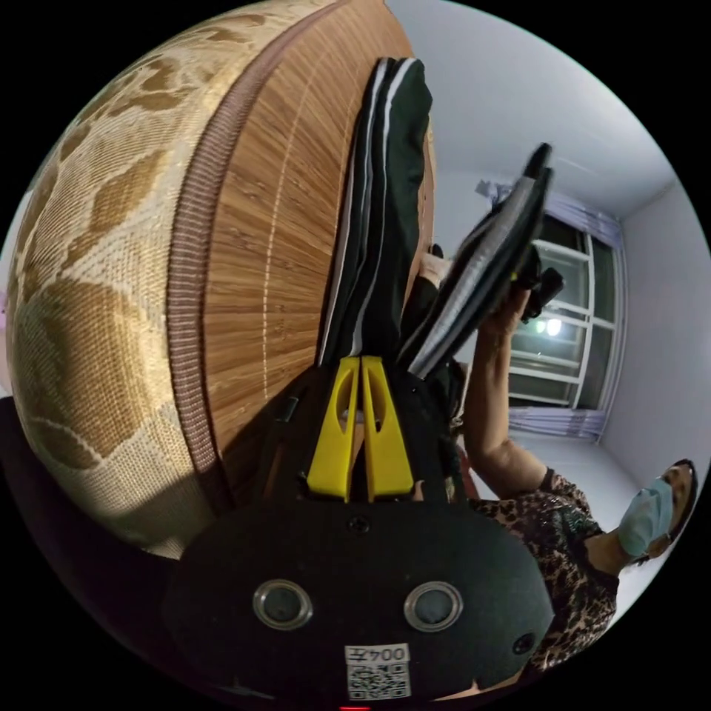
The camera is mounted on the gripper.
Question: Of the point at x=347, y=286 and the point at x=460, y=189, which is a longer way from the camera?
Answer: The point at x=460, y=189

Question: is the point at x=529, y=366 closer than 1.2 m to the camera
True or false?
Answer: False

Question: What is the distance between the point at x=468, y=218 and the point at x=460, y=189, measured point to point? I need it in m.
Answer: 0.45 m

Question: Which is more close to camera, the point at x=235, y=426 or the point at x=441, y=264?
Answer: The point at x=235, y=426

